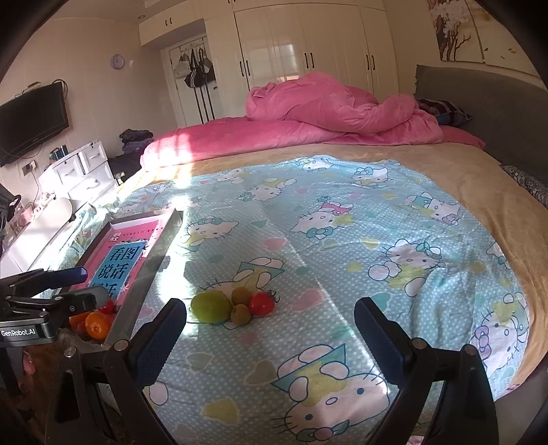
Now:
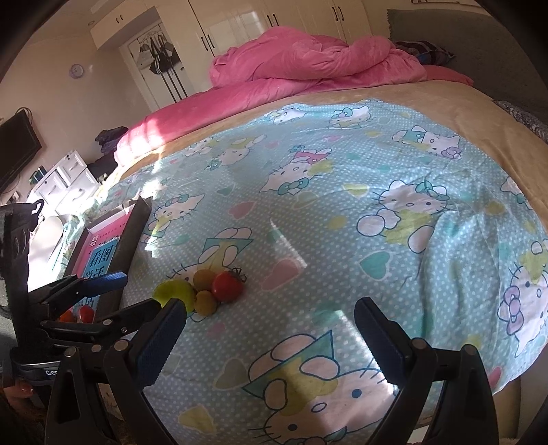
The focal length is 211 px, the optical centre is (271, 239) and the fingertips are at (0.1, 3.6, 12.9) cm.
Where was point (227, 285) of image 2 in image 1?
[263, 303]
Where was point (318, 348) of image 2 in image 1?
[334, 355]
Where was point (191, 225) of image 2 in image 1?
[226, 247]
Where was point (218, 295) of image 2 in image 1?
[254, 310]
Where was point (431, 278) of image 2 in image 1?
[419, 315]
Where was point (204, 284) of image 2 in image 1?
[242, 299]
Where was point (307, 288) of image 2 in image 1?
[328, 312]
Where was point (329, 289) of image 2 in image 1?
[345, 315]
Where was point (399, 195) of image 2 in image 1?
[402, 251]
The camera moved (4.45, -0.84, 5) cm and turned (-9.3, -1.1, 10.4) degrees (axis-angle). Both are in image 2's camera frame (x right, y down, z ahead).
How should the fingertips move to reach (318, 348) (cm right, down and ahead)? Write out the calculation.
Same point in image 1: (334, 355)
Lens distortion: too large to triangulate
Estimated depth ≈ 12.8 cm
Right of the camera ≈ 3.2 cm
Down from the camera ≈ 7.4 cm
From the fingertips = (right, down, depth) − fingertips = (3.2, 7.4, 12.8) − (0.1, 3.6, 12.9) = (3.1, 3.8, -0.1) cm
If I closed now, would that point be between the fingertips? no
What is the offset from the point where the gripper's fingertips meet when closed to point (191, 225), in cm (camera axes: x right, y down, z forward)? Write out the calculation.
Same point in image 1: (226, 247)
Lens distortion: too large to triangulate
Estimated depth ≈ 27.6 cm
Right of the camera ≈ -11.1 cm
Down from the camera ≈ -2.0 cm
From the fingertips = (right, down, depth) − fingertips = (-11.1, -2.0, 27.6) − (0.1, 3.6, 12.9) = (-11.2, -5.6, 14.7) cm
If I closed now, would that point be between the fingertips? no
